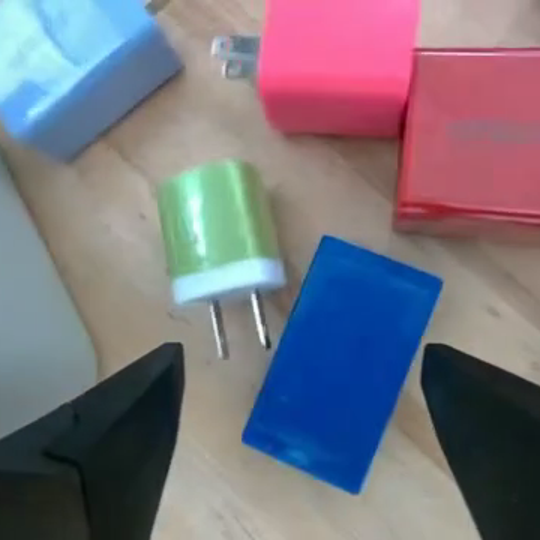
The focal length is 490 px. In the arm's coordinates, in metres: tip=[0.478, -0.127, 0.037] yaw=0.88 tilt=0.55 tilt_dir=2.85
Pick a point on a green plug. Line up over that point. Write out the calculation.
Green plug: pixel (212, 225)
Spot straight below the gripper: (309, 358)
Error right in the image: about -0.022 m
Error up in the image: about 0.033 m
Image right, in the arm's axes = (cos(yaw), sin(yaw)) = (cos(0.88), sin(0.88)) = (0.637, 0.771)
Image up, in the arm's axes = (-sin(yaw), cos(yaw)) = (-0.771, 0.637)
Move = error right * image right + error up * image up = -0.022 * (0.637, 0.771) + 0.033 * (-0.771, 0.637) = (-0.039, 0.004) m
Target = tip + move = (0.478, -0.127) + (-0.039, 0.004) = (0.439, -0.123) m
Distance to move = sqrt((-0.039)^2 + 0.004^2) = 0.039 m
Already lined up (within 0.02 m)? 0.039 >= 0.02, so no
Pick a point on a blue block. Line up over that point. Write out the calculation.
Blue block: pixel (344, 360)
Spot straight below the gripper: (309, 358)
Error right in the image: about 0.008 m
Error up in the image: about -0.001 m
Image right, in the arm's axes = (cos(yaw), sin(yaw)) = (cos(0.88), sin(0.88)) = (0.637, 0.771)
Image up, in the arm's axes = (-sin(yaw), cos(yaw)) = (-0.771, 0.637)
Move = error right * image right + error up * image up = 0.008 * (0.637, 0.771) + (-0.001) * (-0.771, 0.637) = (0.006, 0.006) m
Target = tip + move = (0.478, -0.127) + (0.006, 0.006) = (0.484, -0.121) m
Distance to move = sqrt(0.006^2 + 0.006^2) = 0.008 m
Already lined up (within 0.02 m)? 0.008 < 0.02, so yes
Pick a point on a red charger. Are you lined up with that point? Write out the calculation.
Red charger: pixel (524, 143)
Spot straight below the gripper: (309, 358)
Error right in the image: about 0.052 m
Error up in the image: about 0.048 m
Image right, in the arm's axes = (cos(yaw), sin(yaw)) = (cos(0.88), sin(0.88)) = (0.637, 0.771)
Image up, in the arm's axes = (-sin(yaw), cos(yaw)) = (-0.771, 0.637)
Move = error right * image right + error up * image up = 0.052 * (0.637, 0.771) + 0.048 * (-0.771, 0.637) = (-0.004, 0.071) m
Target = tip + move = (0.478, -0.127) + (-0.004, 0.071) = (0.474, -0.056) m
Distance to move = sqrt((-0.004)^2 + 0.071^2) = 0.071 m
Lined up (within 0.02 m)? 0.071 >= 0.02, so no
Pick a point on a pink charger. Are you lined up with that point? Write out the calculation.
Pink charger: pixel (336, 62)
Spot straight below the gripper: (309, 358)
Error right in the image: about 0.010 m
Error up in the image: about 0.072 m
Image right, in the arm's axes = (cos(yaw), sin(yaw)) = (cos(0.88), sin(0.88)) = (0.637, 0.771)
Image up, in the arm's axes = (-sin(yaw), cos(yaw)) = (-0.771, 0.637)
Move = error right * image right + error up * image up = 0.010 * (0.637, 0.771) + 0.072 * (-0.771, 0.637) = (-0.049, 0.054) m
Target = tip + move = (0.478, -0.127) + (-0.049, 0.054) = (0.429, -0.073) m
Distance to move = sqrt((-0.049)^2 + 0.054^2) = 0.073 m
Lined up (within 0.02 m)? 0.073 >= 0.02, so no
